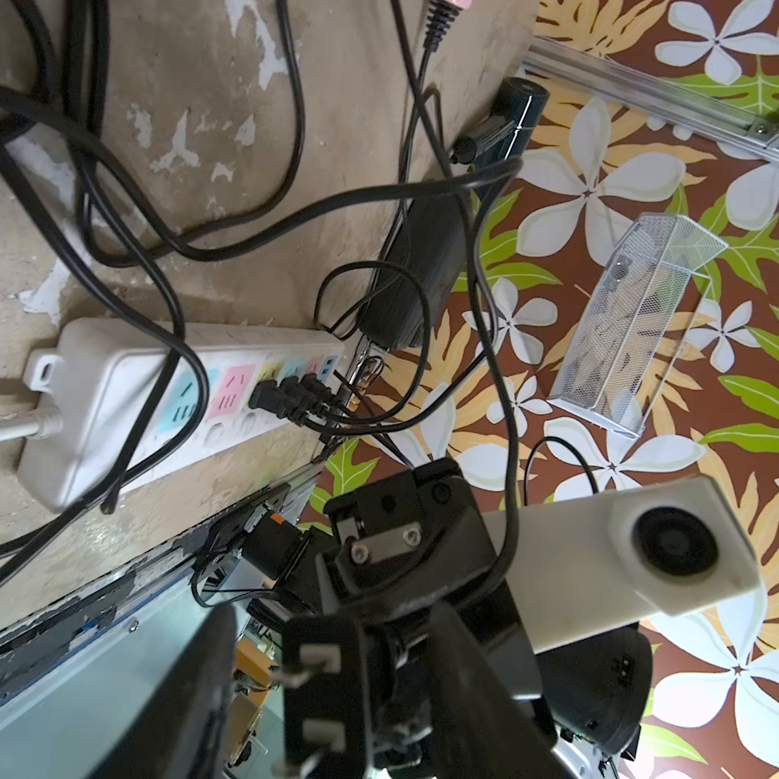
(1) how much do i slide the jaws over and up or down so they're lined up on the black plug @ (318, 687)
I need it in cm.
Solution: left 0.4 centimetres, then down 0.5 centimetres
